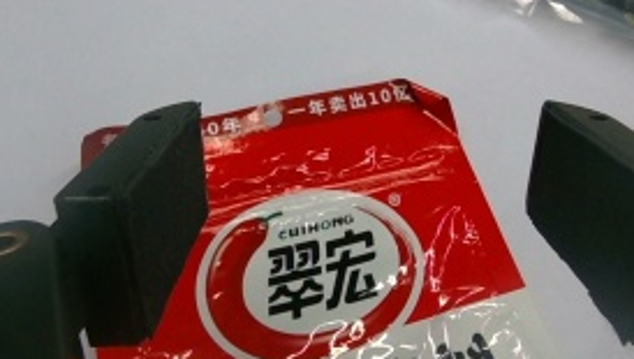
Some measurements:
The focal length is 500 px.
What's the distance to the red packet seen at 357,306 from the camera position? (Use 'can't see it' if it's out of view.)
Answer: 19 centimeters
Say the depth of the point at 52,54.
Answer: 24 centimeters
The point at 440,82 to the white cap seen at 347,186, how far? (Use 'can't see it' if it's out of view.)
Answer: can't see it
